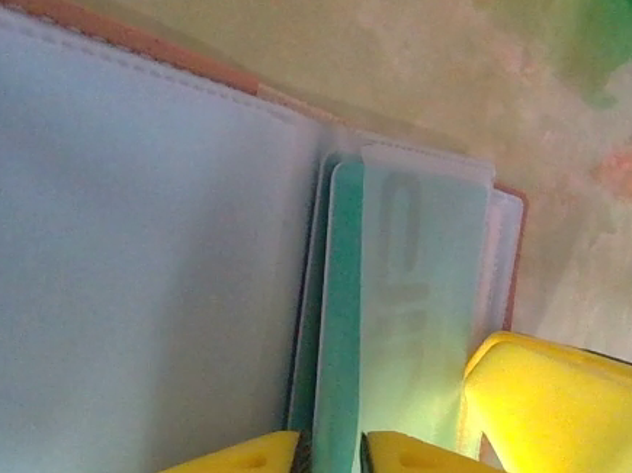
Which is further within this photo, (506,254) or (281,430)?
(506,254)

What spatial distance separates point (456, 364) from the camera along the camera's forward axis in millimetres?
125

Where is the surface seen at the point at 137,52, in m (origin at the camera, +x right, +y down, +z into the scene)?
(-0.024, -0.025, 0.077)

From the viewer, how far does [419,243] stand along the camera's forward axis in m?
0.11

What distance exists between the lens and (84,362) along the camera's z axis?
6.8 centimetres

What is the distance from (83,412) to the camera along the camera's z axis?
0.225 ft

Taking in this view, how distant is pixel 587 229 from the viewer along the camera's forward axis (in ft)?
0.67

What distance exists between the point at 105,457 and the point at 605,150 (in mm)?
199

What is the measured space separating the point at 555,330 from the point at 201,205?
159 millimetres

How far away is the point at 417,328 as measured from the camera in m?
0.11

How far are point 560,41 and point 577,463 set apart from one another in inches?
4.83

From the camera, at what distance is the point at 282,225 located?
0.09 meters

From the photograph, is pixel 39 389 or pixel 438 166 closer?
pixel 39 389

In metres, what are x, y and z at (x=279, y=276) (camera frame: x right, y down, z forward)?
(-0.006, 0.006, 0.088)

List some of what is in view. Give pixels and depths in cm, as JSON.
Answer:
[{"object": "teal-green credit card", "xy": [339, 306], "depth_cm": 9.5}]

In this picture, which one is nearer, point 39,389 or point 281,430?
point 39,389

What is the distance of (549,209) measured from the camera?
0.585 feet

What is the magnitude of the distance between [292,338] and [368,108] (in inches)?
1.89
